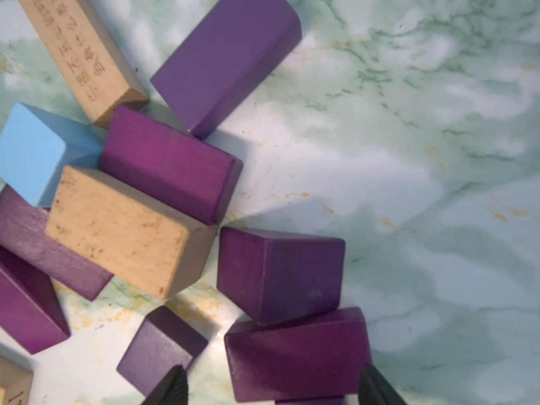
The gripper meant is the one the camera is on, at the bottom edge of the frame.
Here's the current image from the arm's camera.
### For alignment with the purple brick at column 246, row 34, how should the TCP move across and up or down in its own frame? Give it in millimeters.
The sideways and vertical offset from the gripper's axis to the purple brick at column 246, row 34 is 9 millimeters left and 104 millimeters up.

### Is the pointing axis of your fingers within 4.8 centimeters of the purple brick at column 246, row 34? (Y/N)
N.

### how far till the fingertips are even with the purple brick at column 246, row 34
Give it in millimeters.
For the fingertips to be even with the purple brick at column 246, row 34, the arm must advance 66 millimeters.

